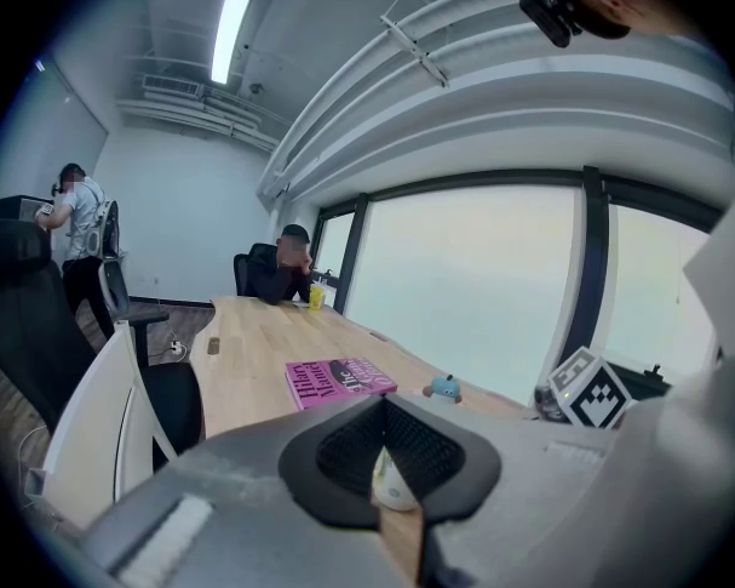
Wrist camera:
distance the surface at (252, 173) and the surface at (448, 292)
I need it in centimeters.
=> 328.2 centimeters
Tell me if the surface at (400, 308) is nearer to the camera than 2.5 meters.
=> yep
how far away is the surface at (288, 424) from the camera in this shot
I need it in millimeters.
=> 66 millimeters
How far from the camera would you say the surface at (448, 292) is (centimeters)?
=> 101.0 centimeters
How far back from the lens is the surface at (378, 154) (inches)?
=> 43.8 inches
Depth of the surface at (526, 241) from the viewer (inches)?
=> 27.8 inches
